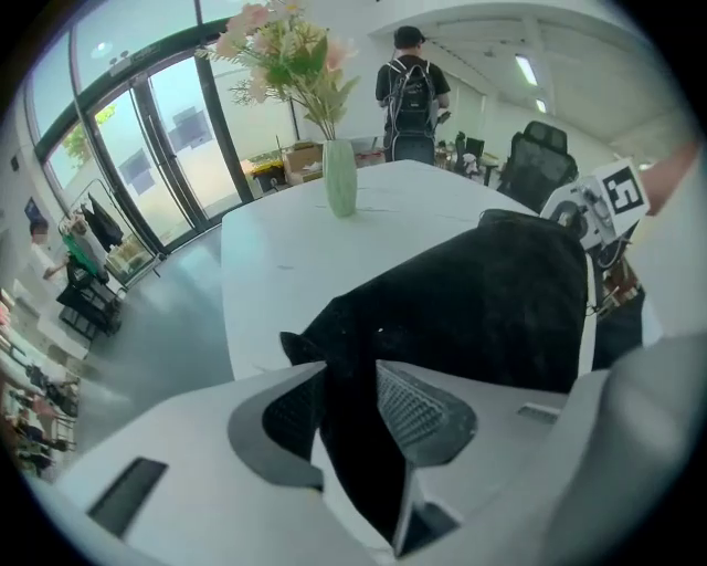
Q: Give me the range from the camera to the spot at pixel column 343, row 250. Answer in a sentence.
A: The depth of the spot at pixel column 343, row 250 is 0.23 meters.
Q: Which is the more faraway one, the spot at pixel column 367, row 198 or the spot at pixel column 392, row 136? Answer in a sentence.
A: Comparing the spot at pixel column 392, row 136 and the spot at pixel column 367, row 198, the more distant object is the spot at pixel column 392, row 136.
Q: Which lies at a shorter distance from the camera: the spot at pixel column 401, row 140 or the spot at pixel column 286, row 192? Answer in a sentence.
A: In the depth comparison of the spot at pixel column 401, row 140 and the spot at pixel column 286, row 192, the closer one is the spot at pixel column 286, row 192.
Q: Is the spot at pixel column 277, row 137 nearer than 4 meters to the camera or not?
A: yes
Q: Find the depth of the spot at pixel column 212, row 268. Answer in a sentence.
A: The camera sees the spot at pixel column 212, row 268 at a depth of 1.45 meters.
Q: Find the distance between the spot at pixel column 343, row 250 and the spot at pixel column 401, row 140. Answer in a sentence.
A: The spot at pixel column 343, row 250 and the spot at pixel column 401, row 140 sit about 1.93 meters from each other.
